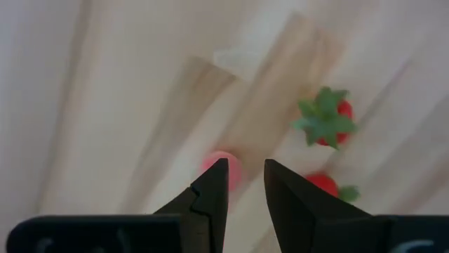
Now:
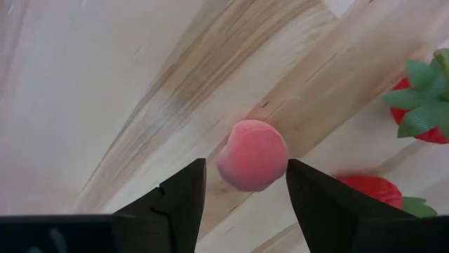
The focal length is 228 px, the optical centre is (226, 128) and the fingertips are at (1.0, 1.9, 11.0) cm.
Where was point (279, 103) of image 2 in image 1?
[232, 138]
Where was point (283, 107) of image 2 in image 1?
[235, 140]
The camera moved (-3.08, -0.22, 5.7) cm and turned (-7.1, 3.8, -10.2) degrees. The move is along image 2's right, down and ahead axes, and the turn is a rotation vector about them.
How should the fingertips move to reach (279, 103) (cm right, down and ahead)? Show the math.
Match in image 1: (232, 138)
Lens distortion: small
With the camera's turn undone = (232, 138) rotated by (7.1, -3.8, 10.2) degrees = (218, 109)
Parallax in x = 218 − 279 = -61 px
Pixels from centre = 218 − 226 = -8 px
Depth = (focal length × move right − pixels from centre × move ahead) / parallax = (228 × (-3.08) − (-8) × 5.7) / (-61) = (-702.24 − (-45.6)) / (-61) = -656.64 / (-61) = 10.8 cm
Right of the camera = (x − centre x) × depth / focal length = (279 − 226) × 10.8 / 228 = 2.5 cm
Down from the camera = (y − centre y) × depth / focal length = (103 − 128) × 10.8 / 228 = -1.2 cm
From the fingertips = (right, down, depth) − fingertips = (2.5, -1.2, 10.8) − (1.0, 1.9, 11.0) = (1.5, -3.1, -0.2) cm
Is that point where the fingertips would close? no
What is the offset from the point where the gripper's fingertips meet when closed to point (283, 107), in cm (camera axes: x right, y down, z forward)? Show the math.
Match in image 1: (235, 140)
Lens distortion: small
With the camera's turn undone = (235, 140) rotated by (7.1, -3.8, 10.2) degrees = (220, 112)
Parallax in x = 220 − 283 = -63 px
Pixels from centre = 220 − 226 = -6 px
Depth = (focal length × move right − pixels from centre × move ahead) / parallax = (228 × (-3.08) − (-6) × 5.7) / (-63) = (-702.24 − (-34.2)) / (-63) = -668.04 / (-63) = 10.6 cm
Right of the camera = (x − centre x) × depth / focal length = (283 − 226) × 10.6 / 228 = 2.6 cm
Down from the camera = (y − centre y) × depth / focal length = (107 − 128) × 10.6 / 228 = -1.0 cm
From the fingertips = (right, down, depth) − fingertips = (2.6, -1.0, 10.6) − (1.0, 1.9, 11.0) = (1.6, -2.9, -0.4) cm
Is that point where the fingertips would close? no
